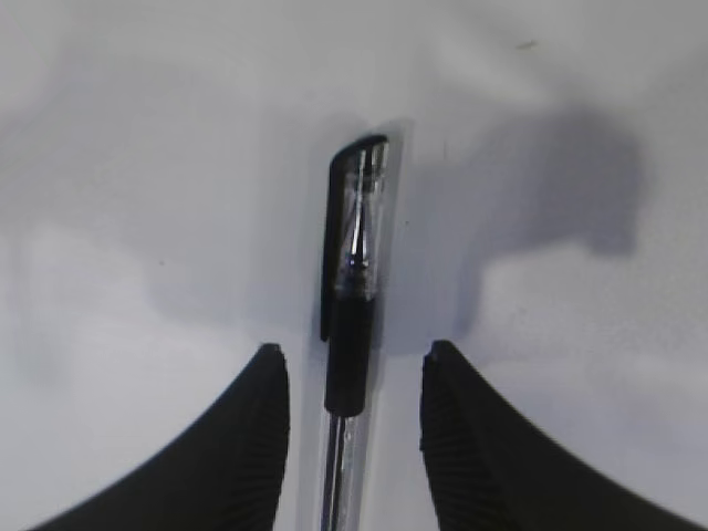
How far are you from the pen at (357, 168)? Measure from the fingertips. 4.2 cm.
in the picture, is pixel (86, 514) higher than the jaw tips No.
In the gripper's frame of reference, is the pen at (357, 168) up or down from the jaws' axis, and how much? Up by 3.9 cm.
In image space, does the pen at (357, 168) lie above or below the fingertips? Above.
